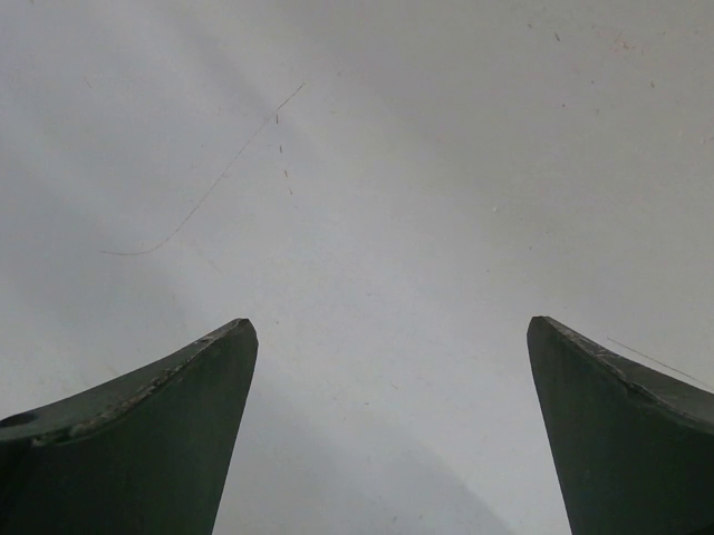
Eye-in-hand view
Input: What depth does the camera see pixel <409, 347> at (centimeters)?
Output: ~28.2 cm
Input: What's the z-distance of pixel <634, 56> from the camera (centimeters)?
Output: ~27.0 cm
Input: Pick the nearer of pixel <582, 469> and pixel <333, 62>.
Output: Pixel <582, 469>
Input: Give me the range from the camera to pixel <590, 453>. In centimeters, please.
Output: ~9.9 cm
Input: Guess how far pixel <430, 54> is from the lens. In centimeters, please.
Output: ~28.8 cm
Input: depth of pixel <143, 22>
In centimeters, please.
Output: ~31.7 cm
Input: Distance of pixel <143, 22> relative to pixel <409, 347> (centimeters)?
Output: ~26.6 cm
